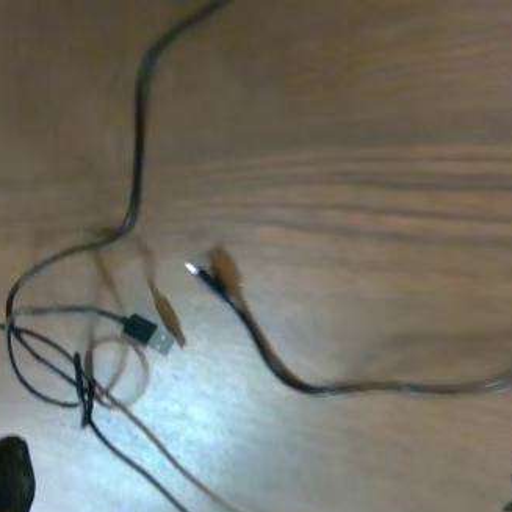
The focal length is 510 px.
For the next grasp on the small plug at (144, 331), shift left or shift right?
Left
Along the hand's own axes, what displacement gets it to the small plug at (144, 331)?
Left 8.2 cm, down 8.2 cm and forward 19.0 cm
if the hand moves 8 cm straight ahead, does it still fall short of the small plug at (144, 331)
Yes
